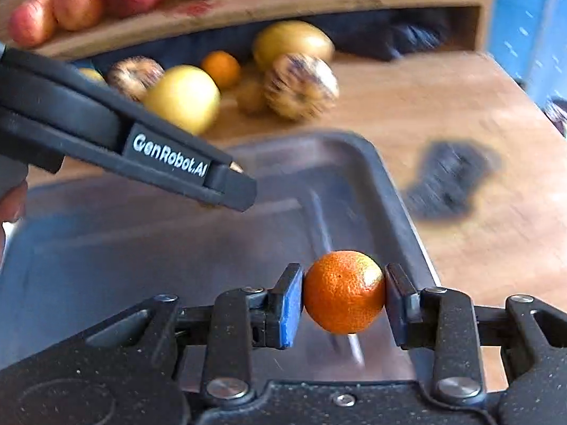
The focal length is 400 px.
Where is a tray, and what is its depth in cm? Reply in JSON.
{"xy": [93, 247], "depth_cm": 22.1}
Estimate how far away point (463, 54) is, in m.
0.384
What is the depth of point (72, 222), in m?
0.235
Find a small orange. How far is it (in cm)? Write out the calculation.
Position in the image: (343, 285)
Endpoints: (344, 251), (344, 334)
Apparent span = 334 - 251 = 83 px
Actual span ≈ 2.9 cm
Depth = focal length × actual span / apparent span = 400 × 2.9 / 83 = 14.0 cm
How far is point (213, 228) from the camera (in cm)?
23.2
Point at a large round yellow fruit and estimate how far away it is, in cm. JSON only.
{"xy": [185, 96], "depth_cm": 26.8}
